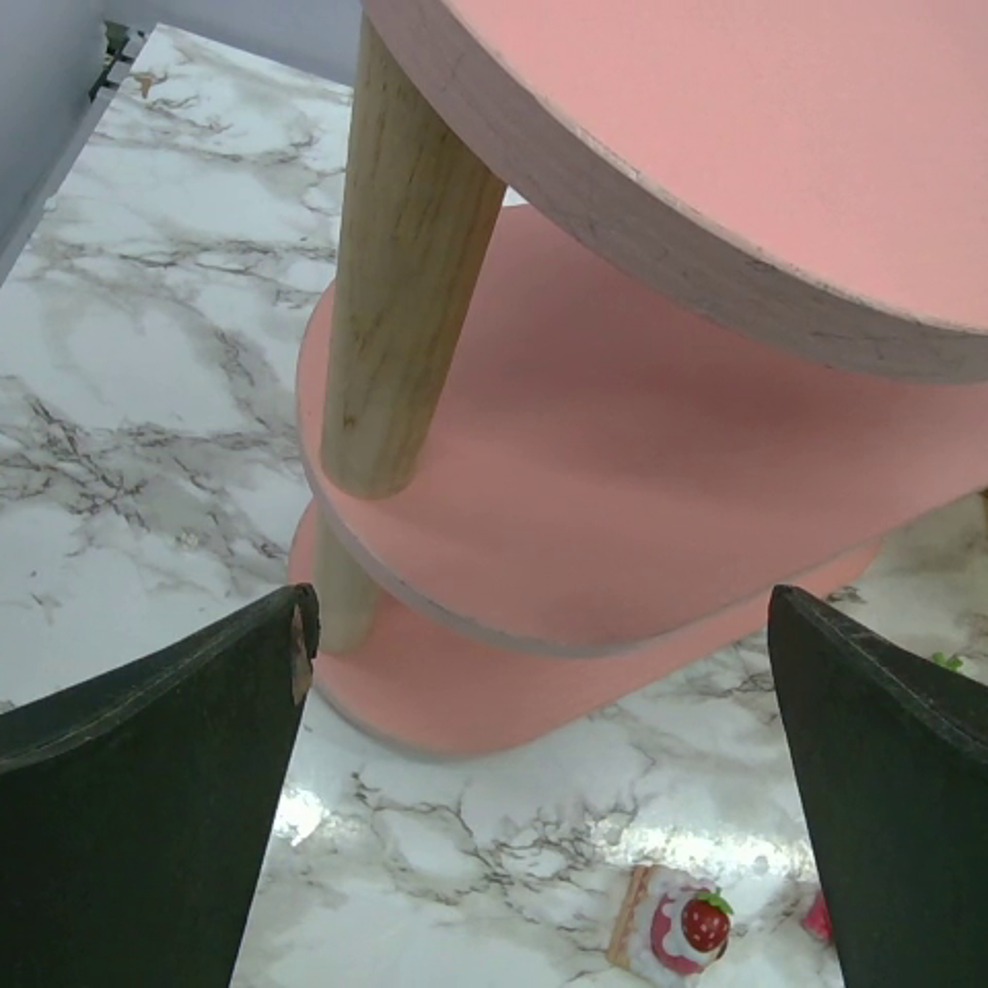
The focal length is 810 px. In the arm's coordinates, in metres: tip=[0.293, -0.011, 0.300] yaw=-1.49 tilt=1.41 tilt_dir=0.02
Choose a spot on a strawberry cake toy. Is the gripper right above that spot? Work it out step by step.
Strawberry cake toy: at (684, 923)
Where the gripper would land: (374, 826)
Error right in the image ≈ 0.132 m
Error up in the image ≈ -0.043 m
Image right, in the arm's axes = (cos(yaw), sin(yaw)) = (cos(-1.49), sin(-1.49)) = (0.081, -0.997)
Image up, in the arm's axes = (-sin(yaw), cos(yaw)) = (0.997, 0.081)
Move = error right × image right + error up × image up = 0.132 × (0.081, -0.997) + (-0.043) × (0.997, 0.081) = (-0.032, -0.135) m
Goal = tip + move = (0.293, -0.011) + (-0.032, -0.135) = (0.261, -0.146) m
Length of the move = √((-0.032)² + (-0.135)²) = 0.139 m
Lined up (within 0.02 m)? 0.139 ≥ 0.02, so no
